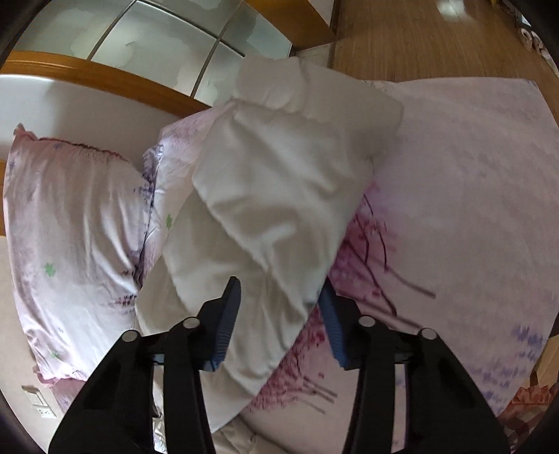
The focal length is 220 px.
In this photo, of the spot at (x=173, y=158) and the spot at (x=187, y=374), the more distant one is the spot at (x=173, y=158).
The distance from the camera to the spot at (x=293, y=228) exceeds that to the spot at (x=388, y=180) by 0.02 meters.
By my estimate, the spot at (x=403, y=100) is 0.09 meters from the camera.
